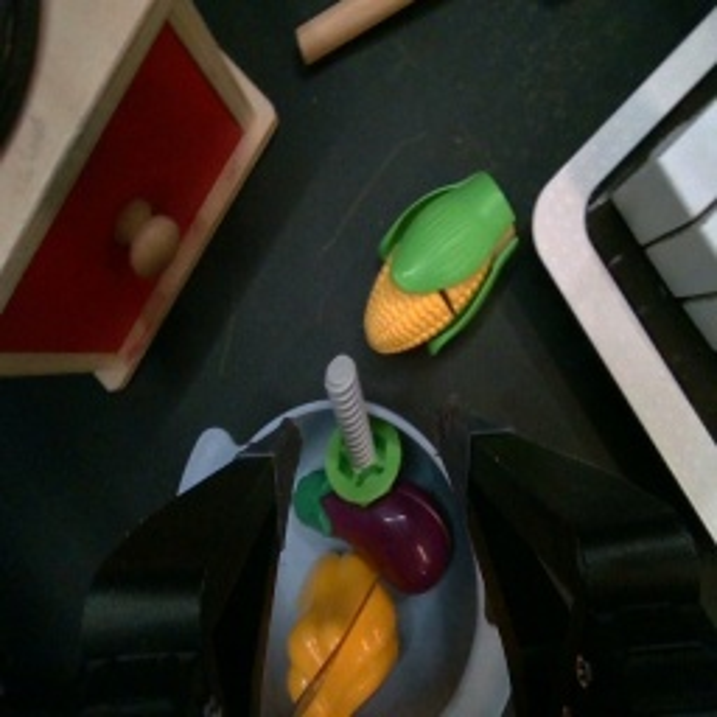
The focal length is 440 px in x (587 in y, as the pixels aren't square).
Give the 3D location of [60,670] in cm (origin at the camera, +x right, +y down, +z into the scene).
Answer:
(-17.2, 13.3, 24.9)

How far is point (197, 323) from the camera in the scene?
235 mm

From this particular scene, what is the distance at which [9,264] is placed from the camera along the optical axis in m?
0.141

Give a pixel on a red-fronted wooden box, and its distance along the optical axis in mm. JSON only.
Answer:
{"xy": [124, 183], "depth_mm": 173}

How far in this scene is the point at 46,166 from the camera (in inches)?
5.44

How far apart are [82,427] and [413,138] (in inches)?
8.49

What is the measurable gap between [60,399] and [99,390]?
0.081 ft

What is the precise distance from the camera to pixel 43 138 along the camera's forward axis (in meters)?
0.138

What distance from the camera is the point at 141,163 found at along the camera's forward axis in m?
0.176

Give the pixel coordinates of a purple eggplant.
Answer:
(399, 533)

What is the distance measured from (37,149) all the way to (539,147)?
20.5cm

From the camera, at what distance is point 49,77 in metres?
0.137

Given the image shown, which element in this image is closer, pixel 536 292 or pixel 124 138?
pixel 124 138

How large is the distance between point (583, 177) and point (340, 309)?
0.121 metres

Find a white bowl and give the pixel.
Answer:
(435, 651)

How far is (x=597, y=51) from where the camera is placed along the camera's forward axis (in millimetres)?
208

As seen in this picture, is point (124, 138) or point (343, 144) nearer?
point (124, 138)

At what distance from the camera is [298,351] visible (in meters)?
0.227

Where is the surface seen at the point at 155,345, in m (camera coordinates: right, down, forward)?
(-0.112, -0.007, 0.240)
